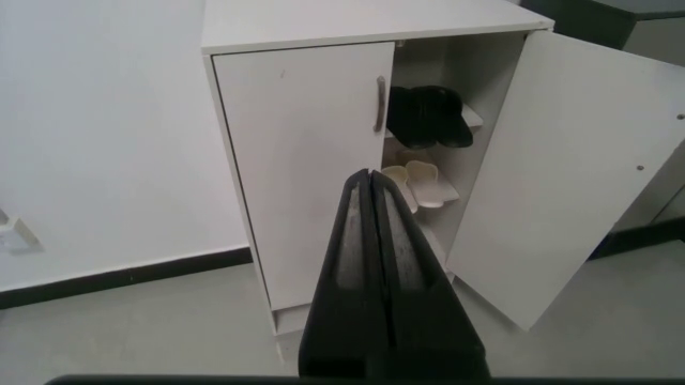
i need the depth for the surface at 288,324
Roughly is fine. 1.07 meters
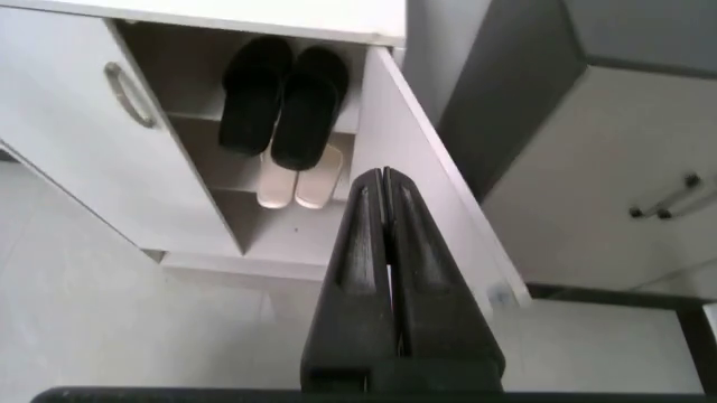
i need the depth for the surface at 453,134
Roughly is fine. 0.80 meters
